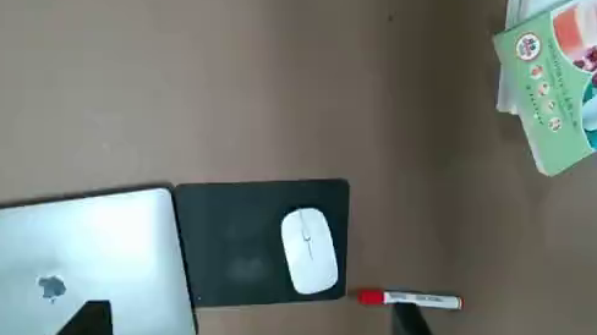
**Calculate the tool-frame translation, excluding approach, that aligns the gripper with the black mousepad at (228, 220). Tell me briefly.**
Move 2.4 inches left and 3.1 inches down.

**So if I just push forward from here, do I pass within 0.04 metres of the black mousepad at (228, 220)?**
no

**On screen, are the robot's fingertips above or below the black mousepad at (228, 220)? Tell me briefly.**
The robot's fingertips appear below the black mousepad at (228, 220) in the picture.

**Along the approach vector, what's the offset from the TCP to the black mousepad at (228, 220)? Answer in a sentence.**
Moving straight along its axis, the tool tip reaches the level of the black mousepad at (228, 220) after 15.8 inches.

